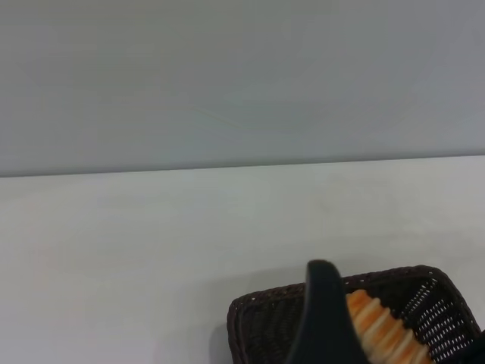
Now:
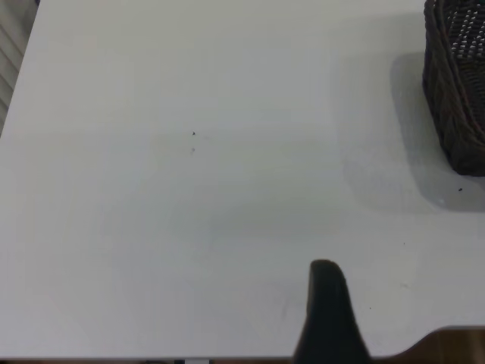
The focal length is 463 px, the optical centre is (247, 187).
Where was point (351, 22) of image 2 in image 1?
[169, 292]
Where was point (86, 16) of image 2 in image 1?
out of view
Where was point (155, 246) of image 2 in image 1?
out of view
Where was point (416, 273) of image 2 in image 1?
out of view
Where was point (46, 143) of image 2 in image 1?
out of view
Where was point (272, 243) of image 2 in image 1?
out of view
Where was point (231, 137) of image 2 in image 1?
out of view
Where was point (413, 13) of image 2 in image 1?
[224, 278]
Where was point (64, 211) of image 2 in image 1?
out of view
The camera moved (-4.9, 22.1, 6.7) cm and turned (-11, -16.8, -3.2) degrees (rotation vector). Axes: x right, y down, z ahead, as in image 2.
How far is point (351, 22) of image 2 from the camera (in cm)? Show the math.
Same point in image 1: (169, 292)
Lens distortion: small
Corrected for the turn = (169, 292) rotated by (11, 16.8, 3.2) degrees = (303, 200)
Shift in y = 200 - 22 = 178 px
Pixels from centre = 200 - 187 = 13 px
Depth = (focal length × move down - pixels from centre × move ahead) / shift = (463 × 22.1 - 13 × 6.7) / 178 = (10232.3 - 87.1) / 178 = 10145.2 / 178 = 57.0 cm
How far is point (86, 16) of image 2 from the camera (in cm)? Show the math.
Same point in image 1: out of view, so can't triangulate
Estimated depth ≈ 59.7 cm
